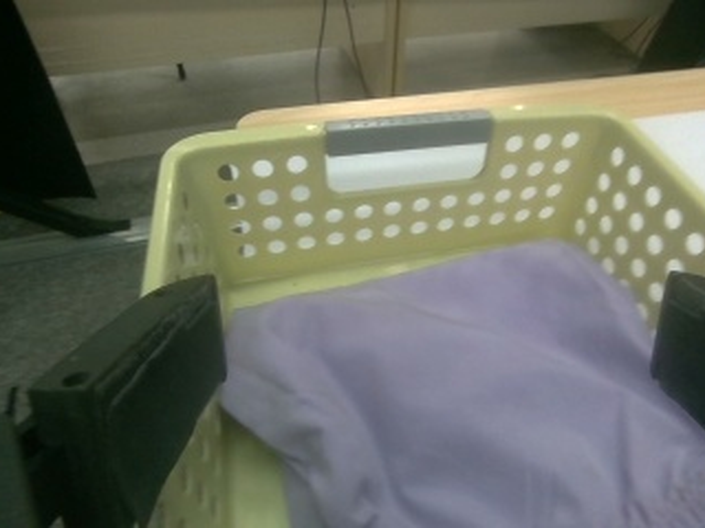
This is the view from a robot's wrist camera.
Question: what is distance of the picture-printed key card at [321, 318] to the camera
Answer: can't see any picture-printed key card

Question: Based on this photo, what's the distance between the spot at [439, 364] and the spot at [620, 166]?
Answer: 13.1cm

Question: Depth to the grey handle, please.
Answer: 21.4cm

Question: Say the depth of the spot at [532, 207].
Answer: 25.7cm

